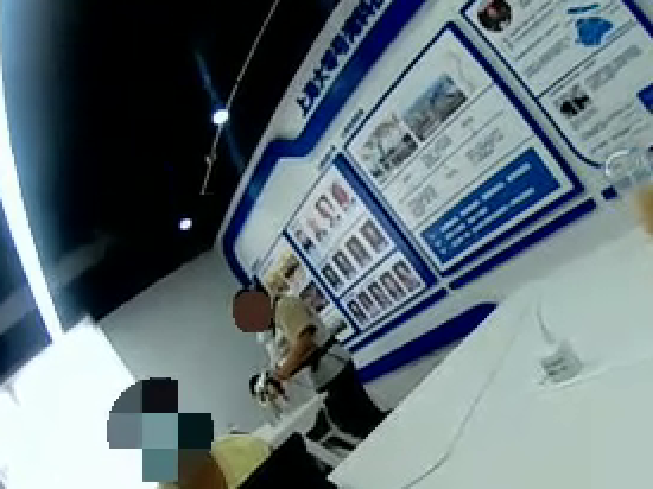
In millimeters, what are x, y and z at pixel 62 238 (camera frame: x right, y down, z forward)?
(-2255, -178, 3855)

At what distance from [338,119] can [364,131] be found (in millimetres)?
225

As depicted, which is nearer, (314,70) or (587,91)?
(587,91)

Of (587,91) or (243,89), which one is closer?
(587,91)

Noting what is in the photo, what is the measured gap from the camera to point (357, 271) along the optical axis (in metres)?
3.741

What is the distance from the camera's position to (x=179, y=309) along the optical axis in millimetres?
4985

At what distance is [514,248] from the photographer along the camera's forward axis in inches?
103.41

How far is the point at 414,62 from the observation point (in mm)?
2566

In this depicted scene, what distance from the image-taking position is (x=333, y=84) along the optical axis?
3.058 m

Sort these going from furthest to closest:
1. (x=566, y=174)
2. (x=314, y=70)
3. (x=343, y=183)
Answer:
(x=343, y=183) > (x=314, y=70) > (x=566, y=174)

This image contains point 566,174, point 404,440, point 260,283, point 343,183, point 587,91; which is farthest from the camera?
point 260,283

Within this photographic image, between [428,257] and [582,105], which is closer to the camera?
[582,105]

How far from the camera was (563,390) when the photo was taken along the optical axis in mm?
489

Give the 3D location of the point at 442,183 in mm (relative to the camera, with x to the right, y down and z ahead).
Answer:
(644, -356, 2792)

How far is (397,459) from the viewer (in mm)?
683

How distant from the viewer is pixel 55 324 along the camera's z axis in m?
3.881

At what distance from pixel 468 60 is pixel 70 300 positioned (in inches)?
161.43

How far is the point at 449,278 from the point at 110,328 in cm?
337.3

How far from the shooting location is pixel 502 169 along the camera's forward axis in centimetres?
246.5

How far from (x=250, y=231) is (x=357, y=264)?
1.348 metres

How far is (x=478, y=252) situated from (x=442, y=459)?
239.5 cm

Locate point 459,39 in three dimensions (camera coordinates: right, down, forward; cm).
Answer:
(58.9, -105.1, 229.6)

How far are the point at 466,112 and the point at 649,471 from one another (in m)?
2.411
